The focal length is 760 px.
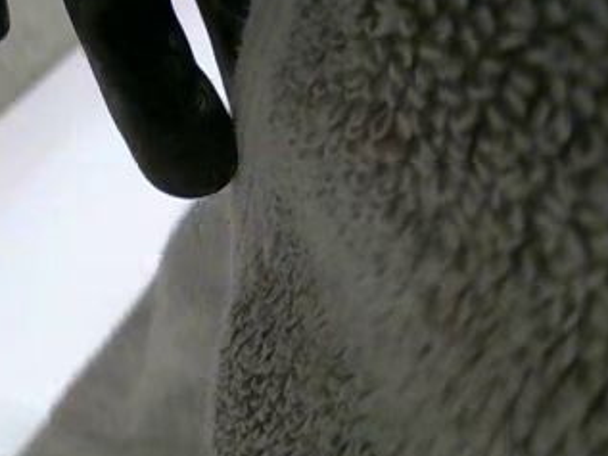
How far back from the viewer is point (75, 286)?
0.41m

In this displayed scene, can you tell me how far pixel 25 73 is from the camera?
0.72 m

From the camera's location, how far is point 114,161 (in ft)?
1.71

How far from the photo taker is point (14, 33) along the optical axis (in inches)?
27.71

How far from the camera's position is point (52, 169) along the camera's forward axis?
1.820 feet

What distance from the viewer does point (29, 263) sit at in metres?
0.46
